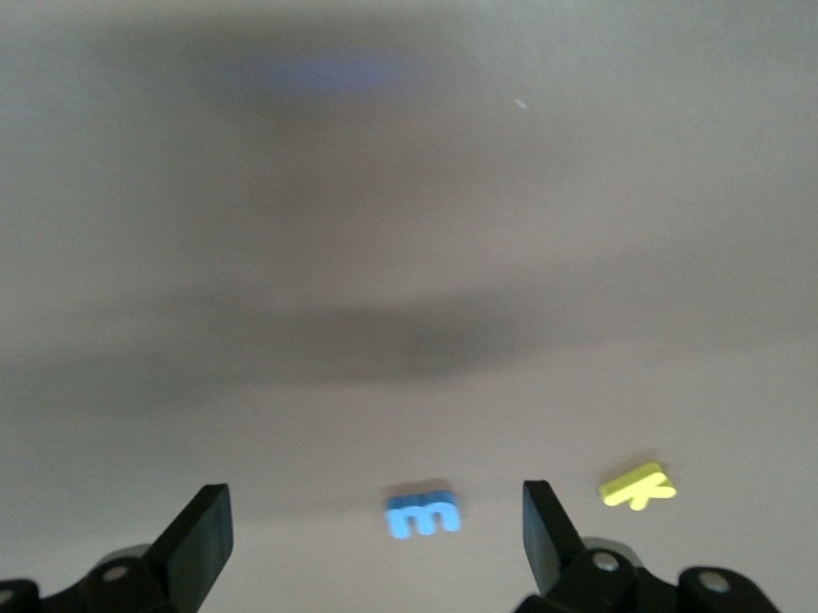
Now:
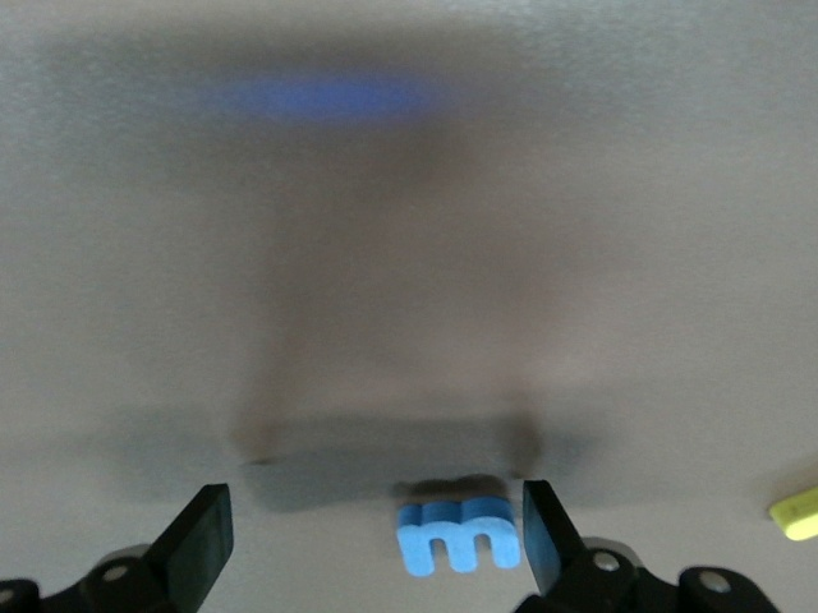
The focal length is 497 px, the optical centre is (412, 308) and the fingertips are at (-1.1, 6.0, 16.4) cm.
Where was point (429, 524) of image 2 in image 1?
[405, 508]
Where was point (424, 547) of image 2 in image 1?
[402, 521]
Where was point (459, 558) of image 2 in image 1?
[423, 527]
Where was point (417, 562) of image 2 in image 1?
[398, 530]
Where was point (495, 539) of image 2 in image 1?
[444, 514]
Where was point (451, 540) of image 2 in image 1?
[418, 516]
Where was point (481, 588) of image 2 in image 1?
[436, 544]
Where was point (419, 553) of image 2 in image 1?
[399, 525]
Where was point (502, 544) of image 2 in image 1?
[449, 517]
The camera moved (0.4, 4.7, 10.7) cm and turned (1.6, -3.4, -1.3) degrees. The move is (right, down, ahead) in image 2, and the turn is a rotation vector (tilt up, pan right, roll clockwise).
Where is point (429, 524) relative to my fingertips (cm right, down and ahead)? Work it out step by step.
Same point in image 1: (405, 508)
Lens distortion: small
Corrected for the turn = (405, 508) rotated by (-1.6, 3.4, 1.3) degrees = (430, 525)
Disparity in x = 430 − 429 = 1 px, too small to triangulate
Estimated depth ≈ 14.4 cm
Right of the camera = (x − centre x) × depth / focal length = (429 − 412) × 14.4 / 497 = 0.5 cm
Down from the camera = (y − centre y) × depth / focal length = (524 − 308) × 14.4 / 497 = 6.3 cm
Offset = (right, down, depth) − fingertips = (0.5, 6.3, 14.4) − (-1.1, 6.0, 16.4) = (1.6, 0.3, -2.0) cm
Would closing now pinch that exact spot? yes
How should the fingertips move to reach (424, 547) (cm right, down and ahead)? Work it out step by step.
Same point in image 1: (402, 521)
Lens distortion: small, but there's too little parallax to triangulate reliably
Estimated depth ≈ 14.8 cm
Right of the camera = (x − centre x) × depth / focal length = (424 − 412) × 14.8 / 497 = 0.4 cm
Down from the camera = (y − centre y) × depth / focal length = (547 − 308) × 14.8 / 497 = 7.1 cm
Offset = (right, down, depth) − fingertips = (0.4, 7.1, 14.8) − (-1.1, 6.0, 16.4) = (1.5, 1.1, -1.6) cm
Would closing now pinch that exact spot? maybe
